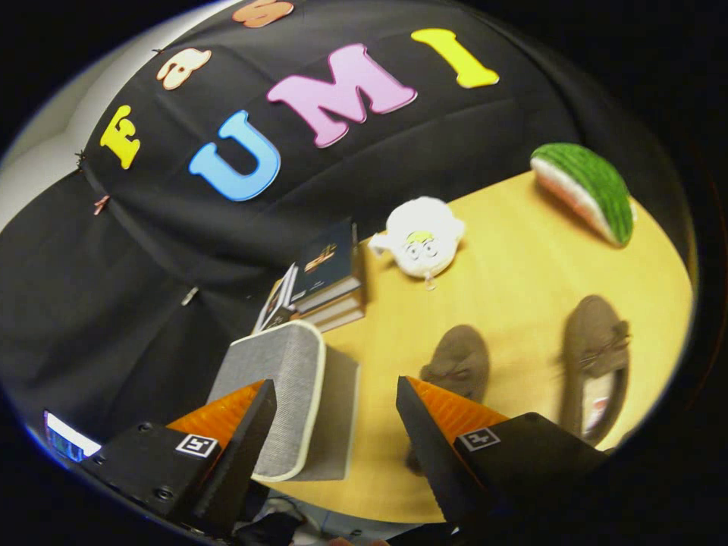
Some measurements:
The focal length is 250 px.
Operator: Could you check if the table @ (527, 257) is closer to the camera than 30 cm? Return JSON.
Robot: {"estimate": false}
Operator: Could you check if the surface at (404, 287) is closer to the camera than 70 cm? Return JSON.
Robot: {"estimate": true}
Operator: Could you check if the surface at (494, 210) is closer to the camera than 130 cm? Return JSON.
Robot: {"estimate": true}
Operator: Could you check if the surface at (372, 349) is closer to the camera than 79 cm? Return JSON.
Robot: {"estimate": true}
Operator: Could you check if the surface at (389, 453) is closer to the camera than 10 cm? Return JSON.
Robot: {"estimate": false}
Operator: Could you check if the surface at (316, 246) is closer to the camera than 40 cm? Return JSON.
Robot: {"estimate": false}
